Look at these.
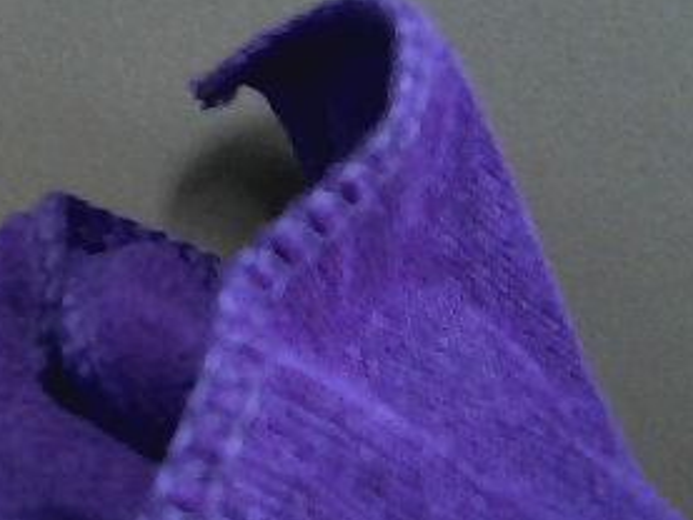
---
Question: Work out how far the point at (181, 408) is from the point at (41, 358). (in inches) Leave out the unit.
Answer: 0.7

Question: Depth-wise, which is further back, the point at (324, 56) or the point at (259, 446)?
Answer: point at (324, 56)

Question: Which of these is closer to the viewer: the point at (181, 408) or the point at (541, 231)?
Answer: point at (181, 408)

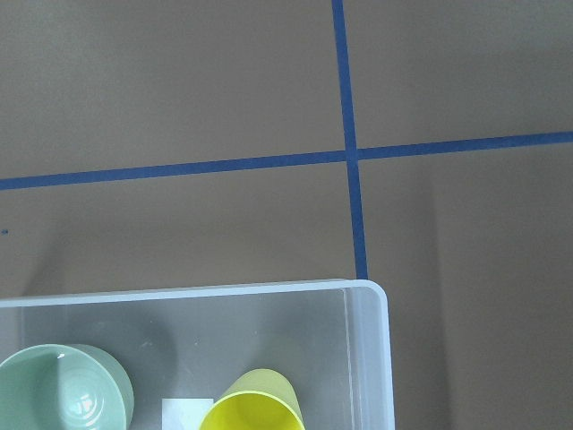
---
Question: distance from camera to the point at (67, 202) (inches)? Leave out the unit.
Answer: 14.9

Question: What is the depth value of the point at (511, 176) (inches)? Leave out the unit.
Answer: 14.3

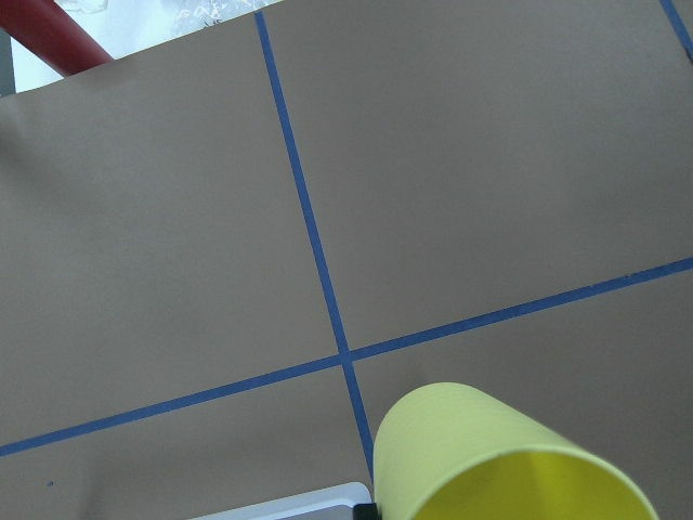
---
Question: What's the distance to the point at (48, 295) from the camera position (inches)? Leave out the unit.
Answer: 21.4

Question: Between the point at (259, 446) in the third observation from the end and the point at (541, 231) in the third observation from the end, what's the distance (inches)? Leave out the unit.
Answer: 2.6

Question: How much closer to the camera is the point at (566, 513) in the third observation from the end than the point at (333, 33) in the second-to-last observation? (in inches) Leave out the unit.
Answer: 9.8

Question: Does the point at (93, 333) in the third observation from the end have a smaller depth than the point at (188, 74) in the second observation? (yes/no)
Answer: yes

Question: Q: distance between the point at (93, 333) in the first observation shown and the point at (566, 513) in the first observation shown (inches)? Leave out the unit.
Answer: 2.2

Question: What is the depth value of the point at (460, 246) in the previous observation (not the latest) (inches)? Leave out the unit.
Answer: 14.3

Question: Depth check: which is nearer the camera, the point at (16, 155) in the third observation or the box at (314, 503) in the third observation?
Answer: box at (314, 503) in the third observation

